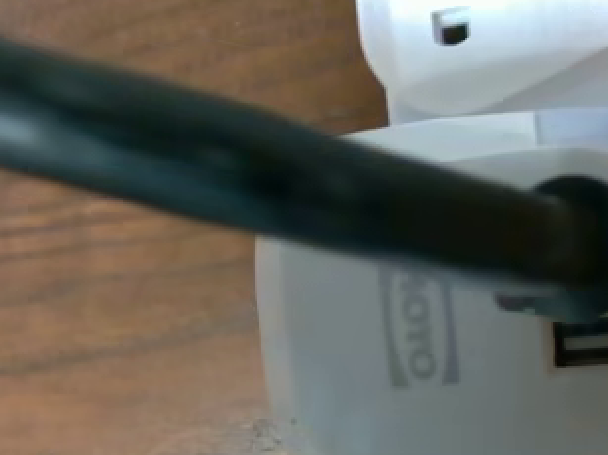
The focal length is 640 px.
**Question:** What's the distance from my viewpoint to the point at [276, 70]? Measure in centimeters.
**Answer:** 14.9 cm.

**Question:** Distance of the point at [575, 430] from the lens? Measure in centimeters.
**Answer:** 6.8 cm.

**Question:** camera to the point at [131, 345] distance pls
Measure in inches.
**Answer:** 6.3 in.

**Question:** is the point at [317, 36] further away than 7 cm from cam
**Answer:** Yep.

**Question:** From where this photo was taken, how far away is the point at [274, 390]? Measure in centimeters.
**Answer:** 8.7 cm.

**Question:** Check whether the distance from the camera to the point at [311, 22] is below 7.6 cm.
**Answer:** Nope.

